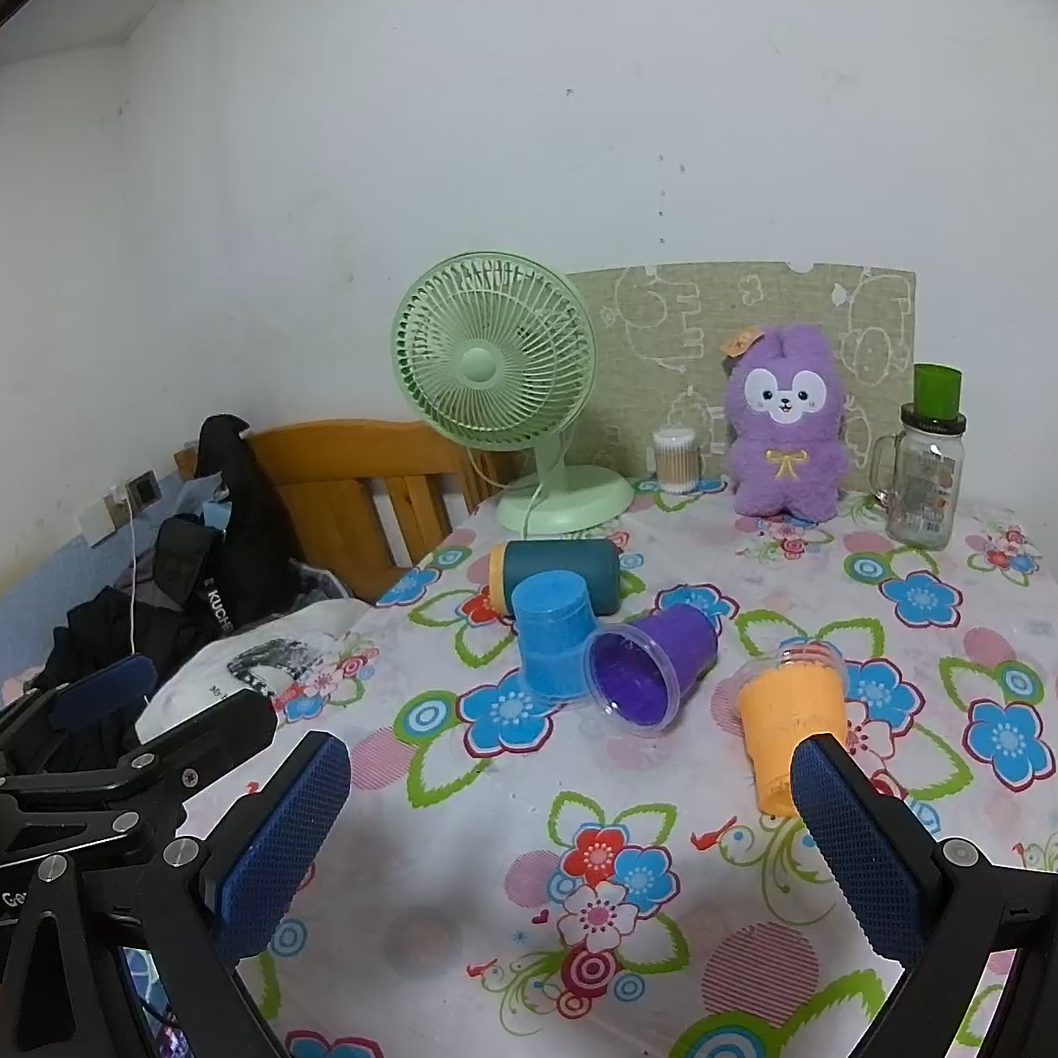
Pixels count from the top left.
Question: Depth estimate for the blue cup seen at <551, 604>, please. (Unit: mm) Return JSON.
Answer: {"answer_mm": 354}

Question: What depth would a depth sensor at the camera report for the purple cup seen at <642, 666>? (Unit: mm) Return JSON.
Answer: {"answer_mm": 350}

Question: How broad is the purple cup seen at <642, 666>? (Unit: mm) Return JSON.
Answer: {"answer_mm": 71}

